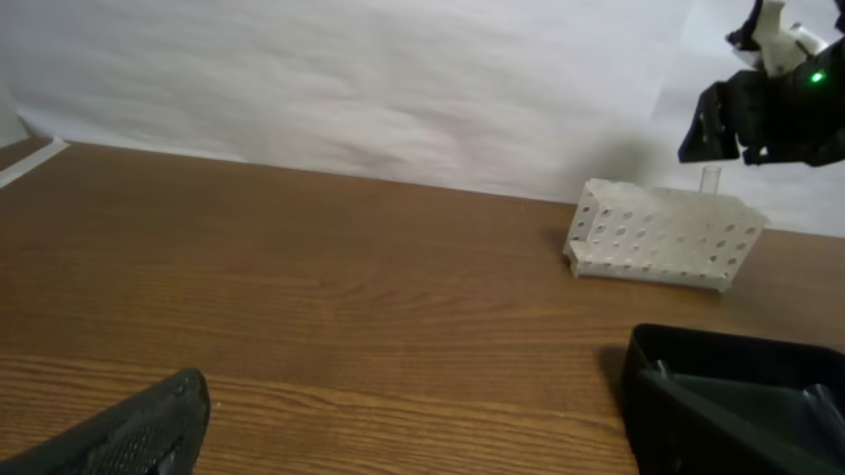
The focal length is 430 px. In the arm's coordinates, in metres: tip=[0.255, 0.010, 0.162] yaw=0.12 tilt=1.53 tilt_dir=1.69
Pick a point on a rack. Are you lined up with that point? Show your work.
Rack: pixel (660, 236)
Where the gripper would land if it went straight down: below the image
Offset right in the image ≈ 0.254 m
Offset up in the image ≈ 0.346 m
Image right, in the arm's axes = (cos(yaw), sin(yaw)) = (cos(0.12), sin(0.12)) = (0.993, 0.120)
Image up, in the arm's axes = (-sin(yaw), cos(yaw)) = (-0.120, 0.993)
Move = offset right · image right + offset up · image up = 0.254 · (0.993, 0.120) + 0.346 · (-0.120, 0.993) = (0.211, 0.374) m
Goal = tip + move = (0.255, 0.010) + (0.211, 0.374) = (0.466, 0.384) m
Length of the move = √(0.211² + 0.374²) = 0.429 m
Lined up (within 0.02 m)? 0.429 ≥ 0.02, so no
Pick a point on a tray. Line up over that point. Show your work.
Tray: pixel (720, 383)
Where the gripper would land if it went straight down: below the image
Offset right in the image ≈ 0.262 m
Offset up in the image ≈ 0.198 m
Image right, in the arm's axes = (cos(yaw), sin(yaw)) = (cos(0.12), sin(0.12)) = (0.993, 0.120)
Image up, in the arm's axes = (-sin(yaw), cos(yaw)) = (-0.120, 0.993)
Move = offset right · image right + offset up · image up = 0.262 · (0.993, 0.120) + 0.198 · (-0.120, 0.993) = (0.236, 0.228) m
Goal = tip + move = (0.255, 0.010) + (0.236, 0.228) = (0.491, 0.238) m
Length of the move = √(0.236² + 0.228²) = 0.328 m
Lined up already (within 0.02 m)? 0.328 ≥ 0.02, so no
